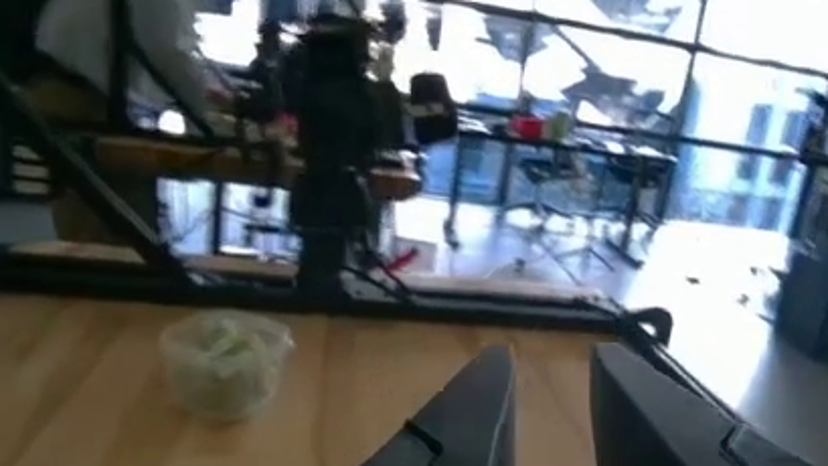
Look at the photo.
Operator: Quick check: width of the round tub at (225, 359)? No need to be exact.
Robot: ~8 centimetres
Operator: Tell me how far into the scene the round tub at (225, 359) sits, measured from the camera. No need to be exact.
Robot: ~48 centimetres
